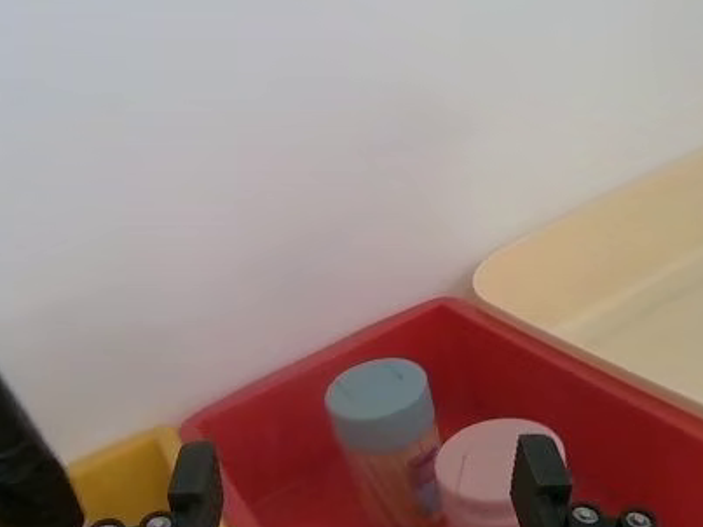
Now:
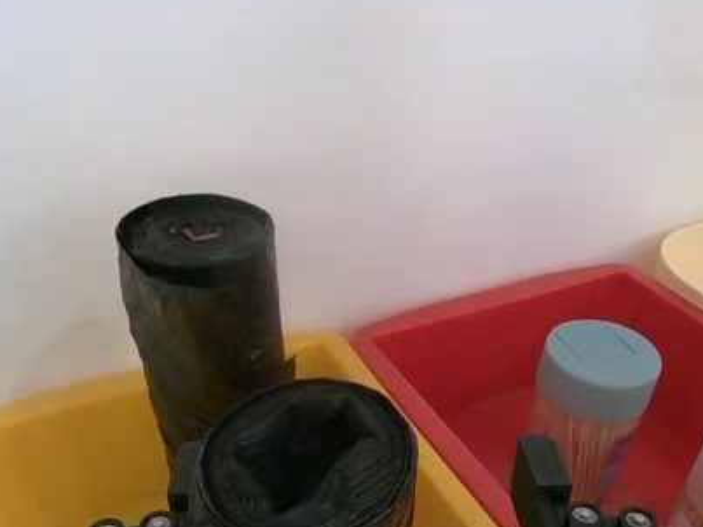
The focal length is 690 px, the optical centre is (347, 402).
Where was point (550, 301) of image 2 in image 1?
[372, 348]
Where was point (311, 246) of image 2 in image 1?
[115, 361]
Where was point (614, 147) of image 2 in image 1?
[386, 200]
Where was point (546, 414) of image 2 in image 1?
[349, 455]
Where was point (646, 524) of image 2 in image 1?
on the gripper
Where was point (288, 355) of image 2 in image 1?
[122, 456]
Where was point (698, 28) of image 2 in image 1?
[422, 83]
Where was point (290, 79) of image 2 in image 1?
[33, 239]
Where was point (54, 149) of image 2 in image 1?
out of view
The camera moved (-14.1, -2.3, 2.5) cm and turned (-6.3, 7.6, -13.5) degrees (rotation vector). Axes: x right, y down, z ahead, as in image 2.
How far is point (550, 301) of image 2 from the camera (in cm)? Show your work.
Match in image 1: (372, 348)
Lens distortion: small
Without the rotation = (372, 348) rotated by (6.3, -7.6, 13.5) degrees = (302, 268)
Shift in x = 302 - 550 = -248 px
Pixels from centre = 302 - 347 = -45 px
Depth = (focal length * move right - pixels from centre * move ahead) / shift = (690 * (-14.1) - (-45) * 2.5) / (-248) = (-9729 - (-112.5)) / (-248) = -9616.5 / (-248) = 38.8 cm
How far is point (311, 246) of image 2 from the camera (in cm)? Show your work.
Match in image 1: (115, 361)
Lens distortion: small
Without the rotation = (115, 361) rotated by (6.3, -7.6, 13.5) degrees = (30, 212)
Shift in x = 30 - 311 = -281 px
Pixels from centre = 30 - 347 = -317 px
Depth = (focal length * move right - pixels from centre * move ahead) / shift = (690 * (-14.1) - (-317) * 2.5) / (-281) = (-9729 - (-792.5)) / (-281) = -8936.5 / (-281) = 31.8 cm
